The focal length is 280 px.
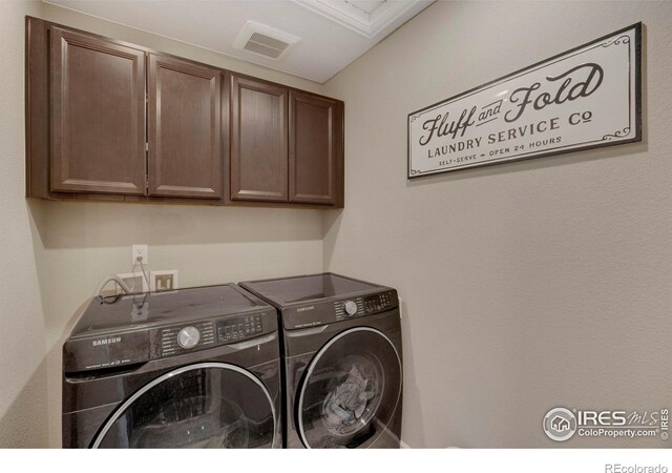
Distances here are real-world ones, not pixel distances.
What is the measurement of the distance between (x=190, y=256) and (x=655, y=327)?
6.68ft

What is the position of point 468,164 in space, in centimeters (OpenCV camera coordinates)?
(59, -32, 125)

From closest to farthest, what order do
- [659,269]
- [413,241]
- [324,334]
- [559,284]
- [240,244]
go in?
[659,269]
[559,284]
[324,334]
[413,241]
[240,244]

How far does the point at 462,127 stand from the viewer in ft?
4.16

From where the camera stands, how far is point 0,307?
0.94 metres

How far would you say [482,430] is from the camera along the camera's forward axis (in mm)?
1218

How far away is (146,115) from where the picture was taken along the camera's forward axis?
1.34 meters

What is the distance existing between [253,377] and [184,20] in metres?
1.78

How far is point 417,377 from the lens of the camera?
1496 mm

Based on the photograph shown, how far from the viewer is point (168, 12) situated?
55.4 inches

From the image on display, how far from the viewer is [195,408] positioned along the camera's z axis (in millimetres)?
1016

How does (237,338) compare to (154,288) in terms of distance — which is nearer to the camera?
(237,338)

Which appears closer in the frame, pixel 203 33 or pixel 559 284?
pixel 559 284

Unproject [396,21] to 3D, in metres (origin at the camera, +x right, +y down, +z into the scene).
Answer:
(0.32, -1.14, 1.49)

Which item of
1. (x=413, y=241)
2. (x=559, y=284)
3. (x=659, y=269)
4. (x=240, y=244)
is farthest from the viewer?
(x=240, y=244)

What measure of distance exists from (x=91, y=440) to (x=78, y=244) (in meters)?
1.01

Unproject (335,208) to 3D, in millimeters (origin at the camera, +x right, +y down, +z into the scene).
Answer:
(-4, -197, 1991)

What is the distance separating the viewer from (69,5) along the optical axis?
53.8 inches

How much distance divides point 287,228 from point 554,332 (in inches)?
63.8

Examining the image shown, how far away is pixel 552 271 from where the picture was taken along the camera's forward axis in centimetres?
100

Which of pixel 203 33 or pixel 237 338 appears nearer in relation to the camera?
pixel 237 338

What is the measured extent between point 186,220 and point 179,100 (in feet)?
2.20

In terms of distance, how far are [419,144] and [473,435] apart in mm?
1388
